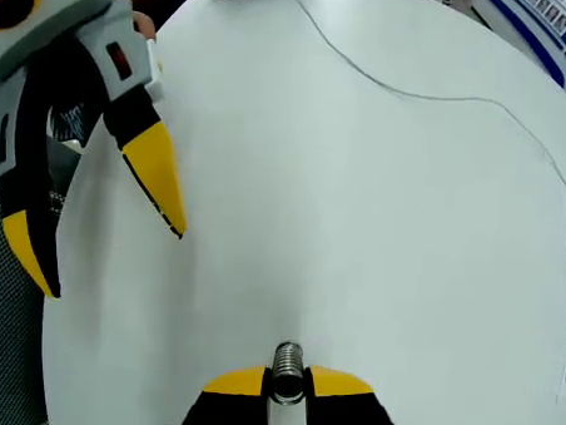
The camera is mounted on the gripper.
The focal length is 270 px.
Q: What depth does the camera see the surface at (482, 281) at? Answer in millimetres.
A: about 167 millimetres
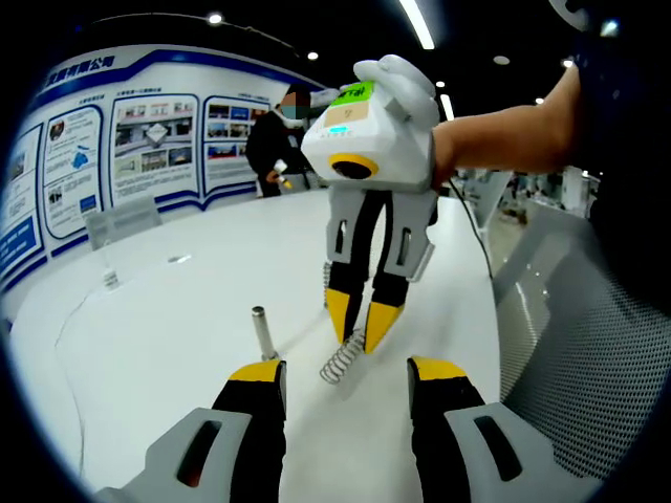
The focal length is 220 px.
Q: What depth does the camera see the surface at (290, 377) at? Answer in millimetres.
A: about 172 millimetres
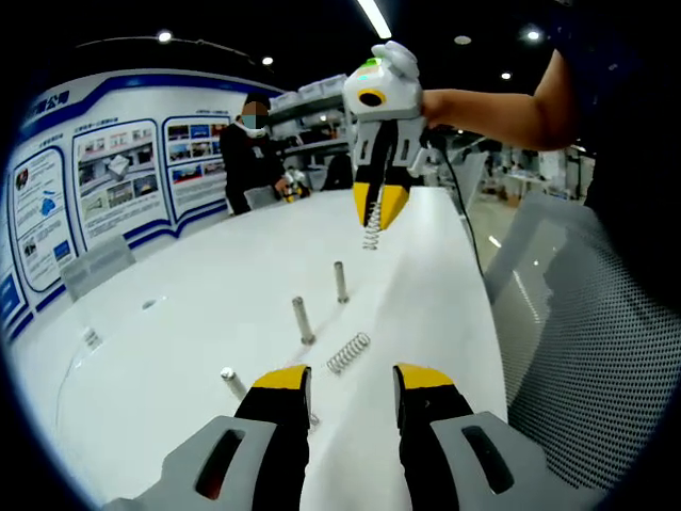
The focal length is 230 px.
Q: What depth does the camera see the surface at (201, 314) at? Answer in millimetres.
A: about 312 millimetres
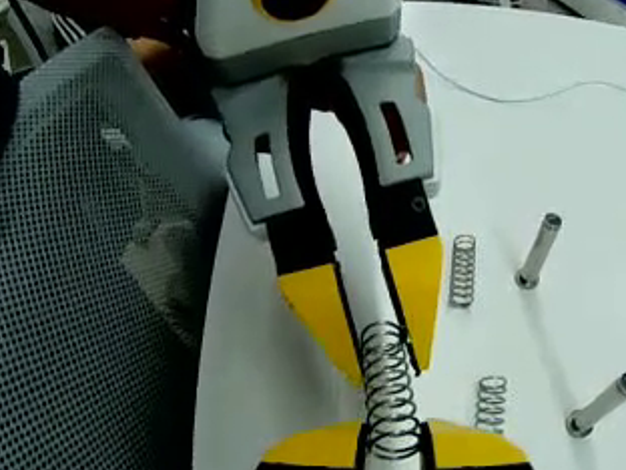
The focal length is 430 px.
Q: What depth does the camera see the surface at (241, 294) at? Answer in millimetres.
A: about 274 millimetres
